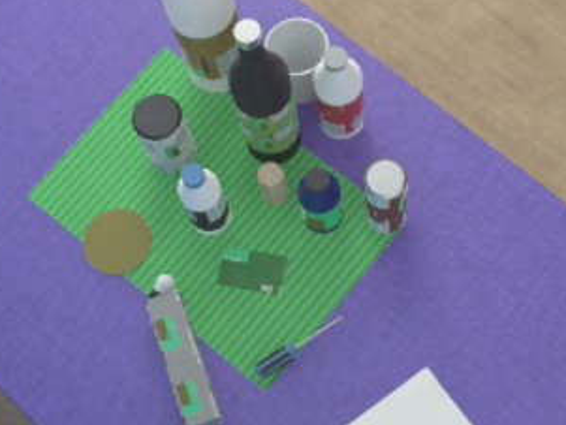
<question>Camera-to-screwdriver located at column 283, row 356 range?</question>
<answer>Approximately 1.43 m.</answer>
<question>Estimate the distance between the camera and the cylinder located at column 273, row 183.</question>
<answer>Approximately 1.46 m.</answer>
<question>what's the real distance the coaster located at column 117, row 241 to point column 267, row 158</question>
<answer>Approximately 0.23 m.</answer>
